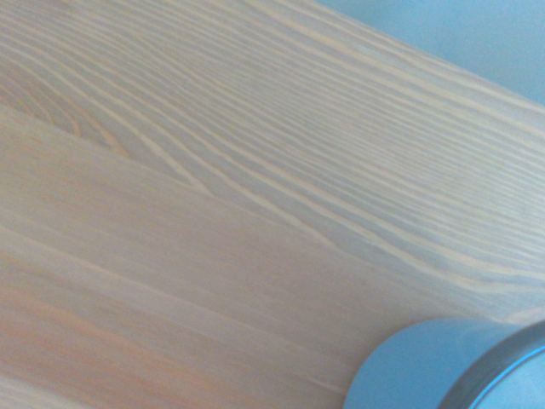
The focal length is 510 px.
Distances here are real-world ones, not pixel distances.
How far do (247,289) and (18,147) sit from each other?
0.093 m

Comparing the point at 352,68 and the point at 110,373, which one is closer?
the point at 110,373

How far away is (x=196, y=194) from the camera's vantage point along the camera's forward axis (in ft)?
0.602

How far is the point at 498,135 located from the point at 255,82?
95mm

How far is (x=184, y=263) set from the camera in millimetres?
180

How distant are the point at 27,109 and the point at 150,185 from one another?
0.050m

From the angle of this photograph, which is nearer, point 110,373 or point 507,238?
point 110,373

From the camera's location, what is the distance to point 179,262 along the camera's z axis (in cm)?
18.0

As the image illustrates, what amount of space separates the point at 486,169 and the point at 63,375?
0.168 m

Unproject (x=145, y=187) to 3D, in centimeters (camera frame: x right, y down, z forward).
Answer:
(-4.5, -0.6, 18.2)

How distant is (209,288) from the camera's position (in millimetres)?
180

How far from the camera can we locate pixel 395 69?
197mm

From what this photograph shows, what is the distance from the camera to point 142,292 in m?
0.177

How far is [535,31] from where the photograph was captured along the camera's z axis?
0.681ft

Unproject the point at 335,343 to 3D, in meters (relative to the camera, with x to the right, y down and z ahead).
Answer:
(0.022, 0.049, 0.182)

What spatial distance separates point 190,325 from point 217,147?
0.063 m

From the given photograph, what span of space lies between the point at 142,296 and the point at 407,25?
0.464 ft

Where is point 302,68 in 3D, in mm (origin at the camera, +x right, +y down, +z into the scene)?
(11, -51, 193)

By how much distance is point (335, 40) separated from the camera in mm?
196

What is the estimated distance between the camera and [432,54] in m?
0.200
